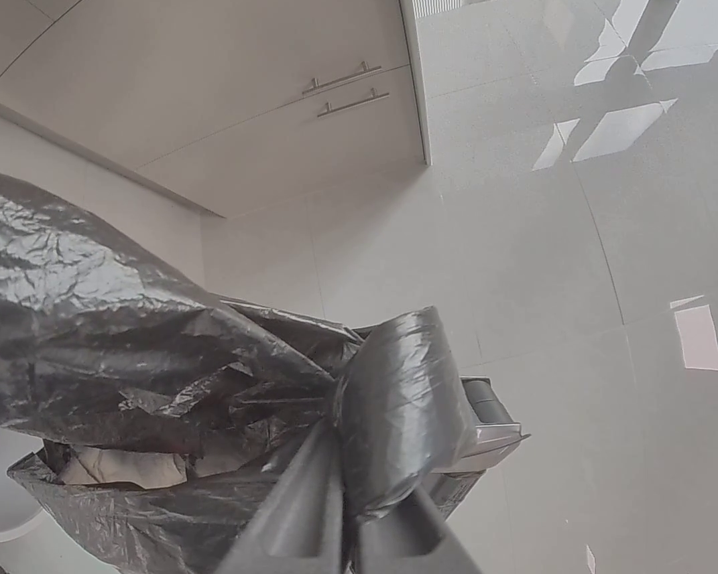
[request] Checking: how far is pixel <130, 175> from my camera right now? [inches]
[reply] 31
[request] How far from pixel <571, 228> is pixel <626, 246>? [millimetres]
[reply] 166
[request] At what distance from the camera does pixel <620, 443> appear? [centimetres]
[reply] 76
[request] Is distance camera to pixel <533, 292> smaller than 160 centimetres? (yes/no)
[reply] Yes.
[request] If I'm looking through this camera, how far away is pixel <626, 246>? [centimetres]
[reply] 80
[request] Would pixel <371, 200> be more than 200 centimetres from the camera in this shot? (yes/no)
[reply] No.
